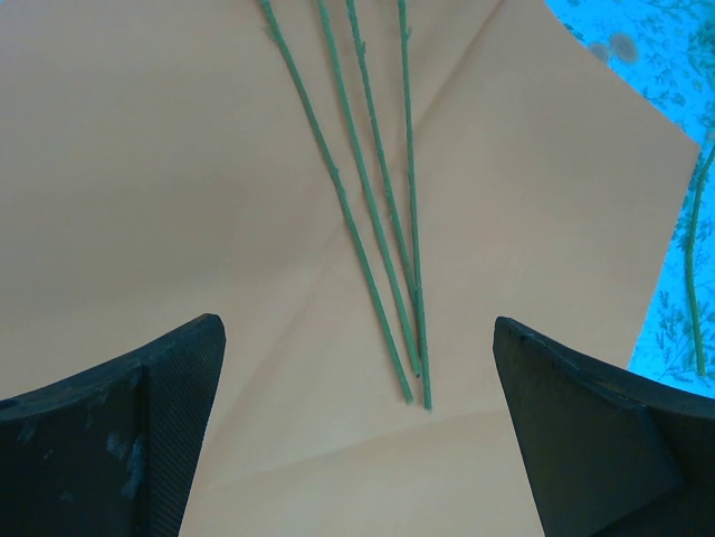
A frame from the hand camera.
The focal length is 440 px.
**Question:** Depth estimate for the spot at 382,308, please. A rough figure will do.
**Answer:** 13 in

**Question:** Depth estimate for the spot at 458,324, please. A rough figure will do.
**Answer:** 14 in

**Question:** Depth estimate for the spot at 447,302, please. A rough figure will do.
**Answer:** 14 in

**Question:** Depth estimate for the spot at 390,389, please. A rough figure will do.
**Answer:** 13 in

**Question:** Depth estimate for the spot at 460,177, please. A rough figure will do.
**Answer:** 15 in

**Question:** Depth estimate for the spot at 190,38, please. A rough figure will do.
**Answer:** 13 in

